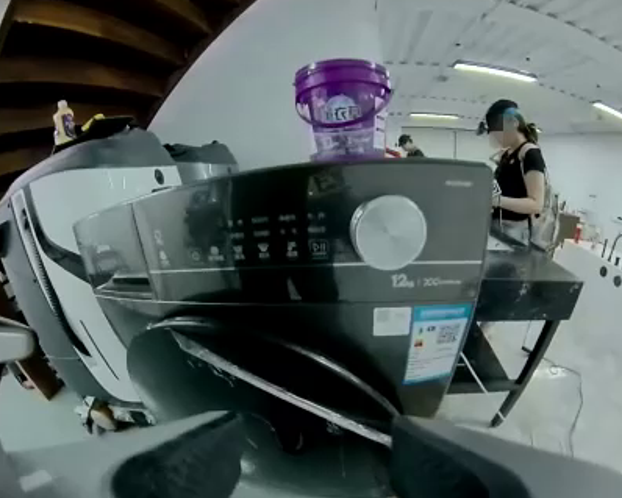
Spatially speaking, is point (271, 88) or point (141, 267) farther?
point (271, 88)

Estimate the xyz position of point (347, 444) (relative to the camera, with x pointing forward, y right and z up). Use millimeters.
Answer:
(228, 46, -241)

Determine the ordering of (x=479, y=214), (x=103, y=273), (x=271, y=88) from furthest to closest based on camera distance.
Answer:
(x=271, y=88) → (x=103, y=273) → (x=479, y=214)

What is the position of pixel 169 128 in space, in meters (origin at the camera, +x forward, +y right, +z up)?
(1.551, -1.006, 0.909)

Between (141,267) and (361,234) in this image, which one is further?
(141,267)

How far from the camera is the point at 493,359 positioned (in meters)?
0.832

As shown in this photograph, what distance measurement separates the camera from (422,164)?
0.618 feet

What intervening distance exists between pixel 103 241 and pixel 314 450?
419 millimetres

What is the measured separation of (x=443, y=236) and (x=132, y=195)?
0.731 m

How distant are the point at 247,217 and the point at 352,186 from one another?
3.90 inches

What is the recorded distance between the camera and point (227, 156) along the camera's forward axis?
1370 mm

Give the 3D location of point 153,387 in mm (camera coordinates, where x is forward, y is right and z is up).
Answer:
(291, -254, -208)

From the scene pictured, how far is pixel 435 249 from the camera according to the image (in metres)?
0.201

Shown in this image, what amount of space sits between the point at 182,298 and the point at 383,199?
0.250 metres

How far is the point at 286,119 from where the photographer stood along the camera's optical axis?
1.517 m

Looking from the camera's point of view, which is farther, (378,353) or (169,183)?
(169,183)

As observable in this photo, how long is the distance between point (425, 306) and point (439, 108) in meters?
5.303

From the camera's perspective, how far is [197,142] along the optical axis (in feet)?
5.151

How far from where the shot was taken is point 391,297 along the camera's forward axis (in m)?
0.219

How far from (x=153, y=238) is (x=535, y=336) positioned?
2333mm

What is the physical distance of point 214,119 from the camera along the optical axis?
1.524 metres

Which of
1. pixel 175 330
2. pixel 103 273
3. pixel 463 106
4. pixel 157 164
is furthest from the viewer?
pixel 463 106

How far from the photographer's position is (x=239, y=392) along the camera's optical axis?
9.15 inches
